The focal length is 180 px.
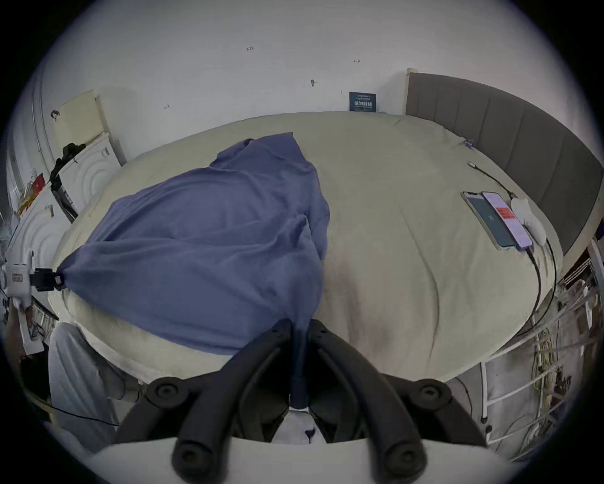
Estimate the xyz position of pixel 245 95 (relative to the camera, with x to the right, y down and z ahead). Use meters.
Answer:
(-0.338, -0.878, 0.803)

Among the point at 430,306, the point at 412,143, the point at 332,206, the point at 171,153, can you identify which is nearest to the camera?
the point at 430,306

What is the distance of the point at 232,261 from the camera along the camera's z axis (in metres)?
0.16

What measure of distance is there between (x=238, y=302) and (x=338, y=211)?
0.17 meters

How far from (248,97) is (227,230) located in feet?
3.55

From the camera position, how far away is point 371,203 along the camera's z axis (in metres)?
0.24

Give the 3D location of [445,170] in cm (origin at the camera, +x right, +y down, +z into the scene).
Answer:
(32.4, -16.2, 29.8)

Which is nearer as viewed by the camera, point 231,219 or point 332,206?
point 231,219

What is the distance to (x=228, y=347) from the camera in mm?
126

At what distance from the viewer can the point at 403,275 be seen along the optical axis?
0.17 metres

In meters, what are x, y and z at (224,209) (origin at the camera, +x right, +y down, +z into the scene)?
(-0.102, -0.044, 0.218)

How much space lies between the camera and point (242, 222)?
7.91 inches

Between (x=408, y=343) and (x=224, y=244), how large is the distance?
210mm

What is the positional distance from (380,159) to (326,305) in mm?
322

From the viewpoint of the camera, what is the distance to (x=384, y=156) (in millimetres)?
338

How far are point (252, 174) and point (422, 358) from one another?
1.037 feet

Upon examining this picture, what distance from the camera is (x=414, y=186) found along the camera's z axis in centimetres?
26.5

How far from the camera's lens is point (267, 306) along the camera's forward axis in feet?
0.46

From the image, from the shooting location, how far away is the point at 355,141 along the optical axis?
1.323ft

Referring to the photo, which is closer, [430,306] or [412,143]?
[430,306]

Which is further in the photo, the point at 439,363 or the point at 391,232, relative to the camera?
the point at 391,232

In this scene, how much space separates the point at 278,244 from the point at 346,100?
113.5 cm

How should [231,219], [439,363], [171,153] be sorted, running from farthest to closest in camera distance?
[171,153]
[231,219]
[439,363]
